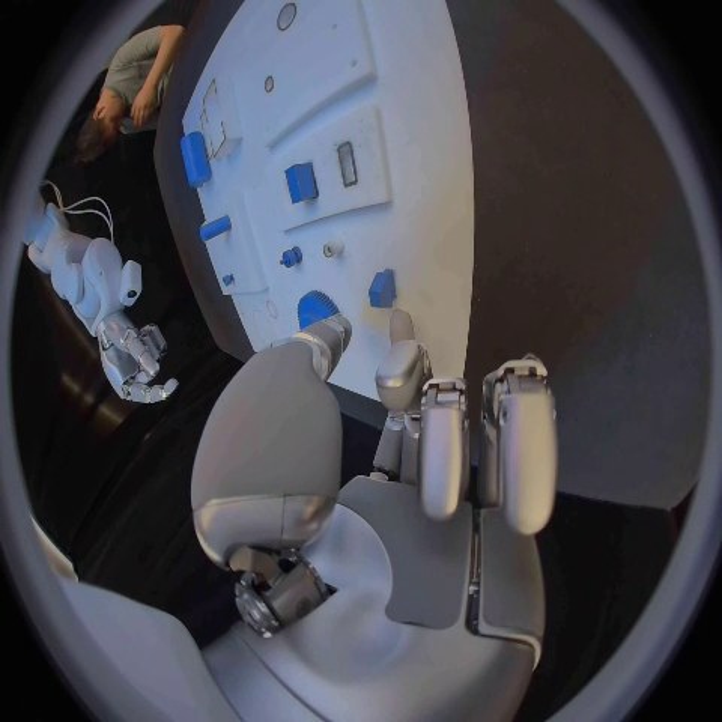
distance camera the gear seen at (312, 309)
about 20.5 centimetres
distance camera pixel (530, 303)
about 11.2 centimetres
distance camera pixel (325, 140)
about 11.0 centimetres
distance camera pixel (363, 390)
about 25.7 centimetres
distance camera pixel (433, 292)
about 14.6 centimetres
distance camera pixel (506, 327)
about 13.1 centimetres
